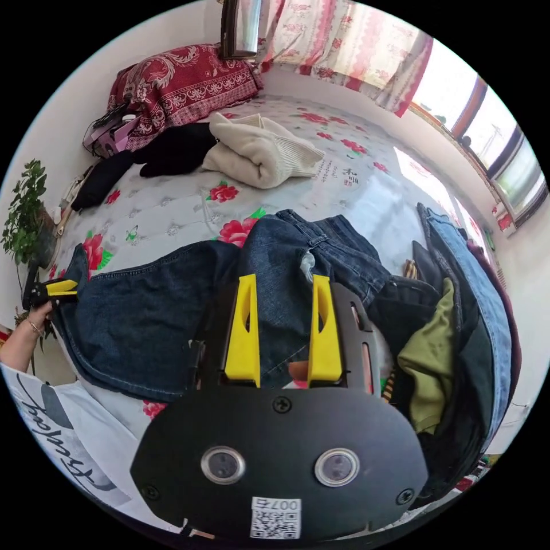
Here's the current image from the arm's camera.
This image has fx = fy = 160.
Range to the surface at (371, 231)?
14.9 inches.
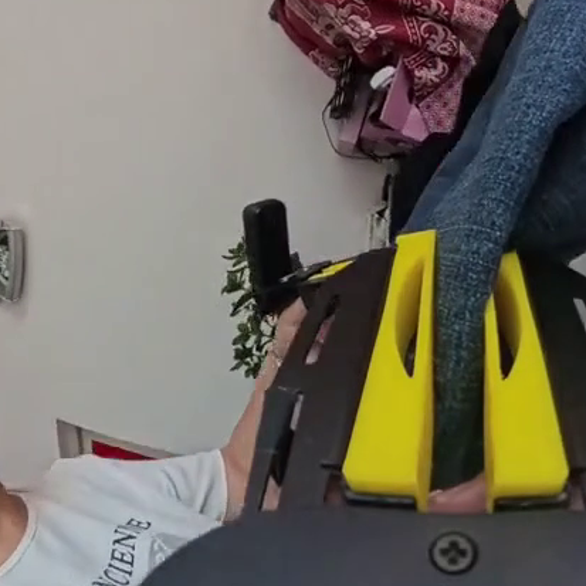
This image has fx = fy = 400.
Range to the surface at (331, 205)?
53.5 inches.
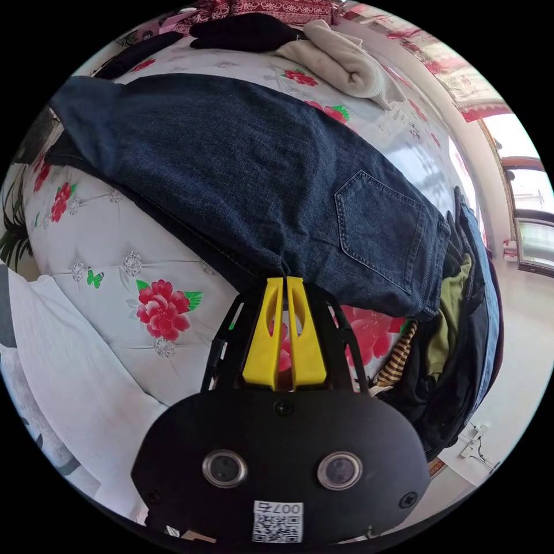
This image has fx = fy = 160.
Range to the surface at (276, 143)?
6.5 inches.
